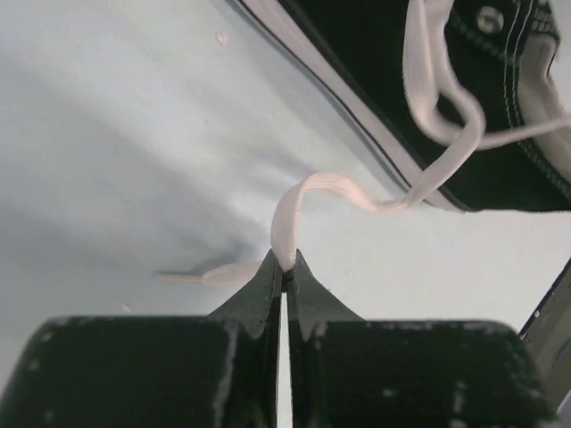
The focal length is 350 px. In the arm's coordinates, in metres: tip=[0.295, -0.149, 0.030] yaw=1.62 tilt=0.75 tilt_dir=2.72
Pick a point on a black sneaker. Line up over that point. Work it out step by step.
Black sneaker: pixel (502, 42)
Where the gripper would land: (267, 244)
Gap right in the picture ≈ 0.066 m
Gap up in the picture ≈ 0.083 m
Picture right, in the arm's axes = (cos(yaw), sin(yaw)) = (cos(1.62), sin(1.62)) = (-0.049, 0.999)
Picture up, in the arm's axes = (-sin(yaw), cos(yaw)) = (-0.999, -0.049)
Move = gap right × picture right + gap up × picture up = 0.066 × (-0.049, 0.999) + 0.083 × (-0.999, -0.049) = (-0.086, 0.062) m
Goal = tip + move = (0.295, -0.149) + (-0.086, 0.062) = (0.209, -0.087) m
Distance to move = √((-0.086)² + 0.062²) = 0.106 m
Already lined up (within 0.02 m)? 0.106 ≥ 0.02, so no
